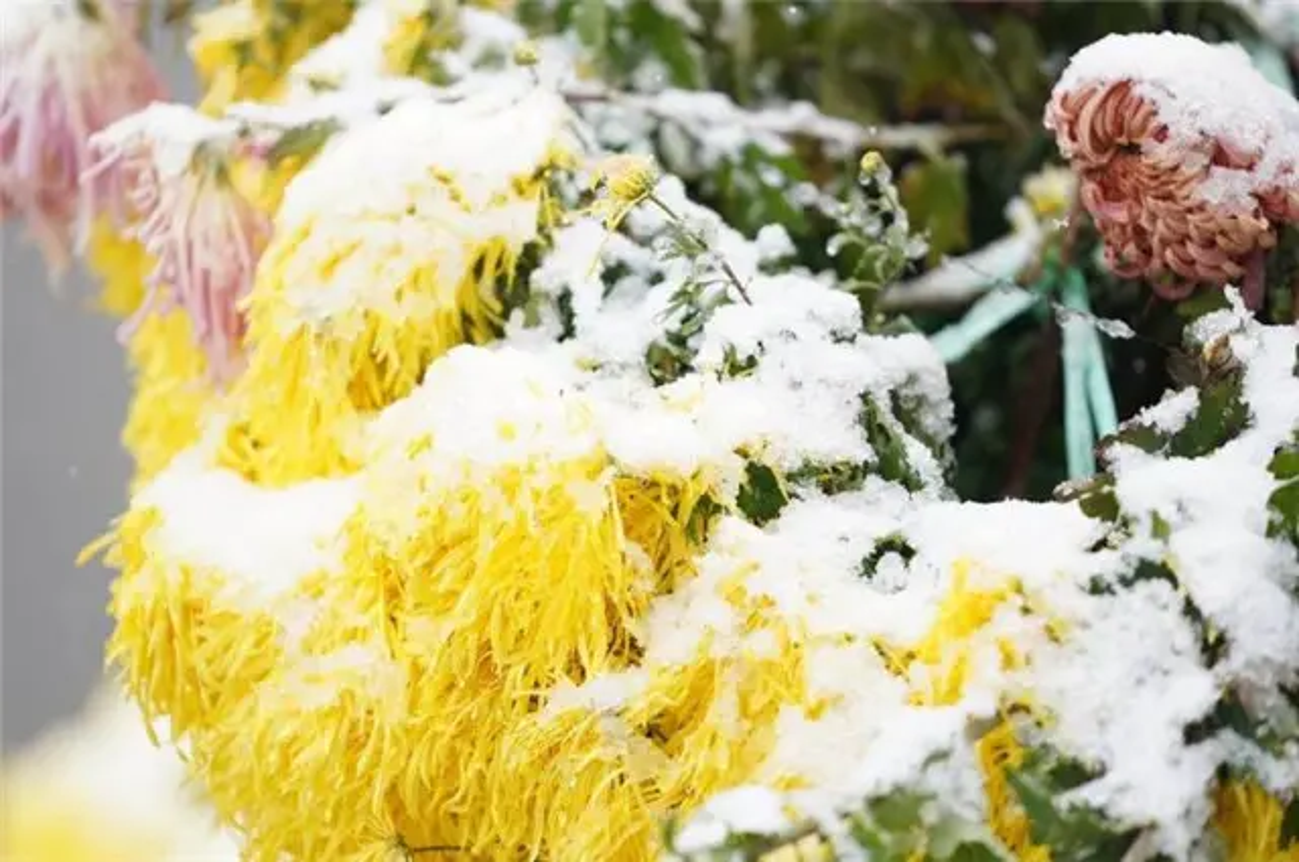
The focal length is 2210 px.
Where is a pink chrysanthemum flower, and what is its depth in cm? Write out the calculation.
Location: (183, 222)
Edge pixels: (143, 112), (236, 370)
Span in the image = √((236 - 143)² + (370 - 112)²) = 274 px
True span ≈ 8.5 cm
Depth = focal length × true span / span in the image = 2210 × 8.5 / 274 = 68.6 cm
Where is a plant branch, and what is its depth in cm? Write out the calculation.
Location: (784, 120)
Edge pixels: (561, 92), (1003, 136)
Span in the image = √((1003 - 561)² + (136 - 92)²) = 444 px
True span ≈ 15.6 cm
Depth = focal length × true span / span in the image = 2210 × 15.6 / 444 = 77.6 cm
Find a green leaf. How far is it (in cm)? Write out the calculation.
Location: (938, 203)
Edge pixels: (930, 159), (948, 252)
Span in the image = √((948 - 930)² + (252 - 159)²) = 95 px
True span ≈ 3.4 cm
Depth = focal length × true span / span in the image = 2210 × 3.4 / 95 = 79.1 cm
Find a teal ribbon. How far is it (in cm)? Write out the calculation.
Location: (1084, 382)
Edge pixels: (1076, 270), (1088, 475)
Span in the image = √((1088 - 1076)² + (475 - 270)²) = 205 px
True span ≈ 6.3 cm
Depth = focal length × true span / span in the image = 2210 × 6.3 / 205 = 67.9 cm
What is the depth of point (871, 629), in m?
0.52
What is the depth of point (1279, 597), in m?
0.49
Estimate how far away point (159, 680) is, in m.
0.62
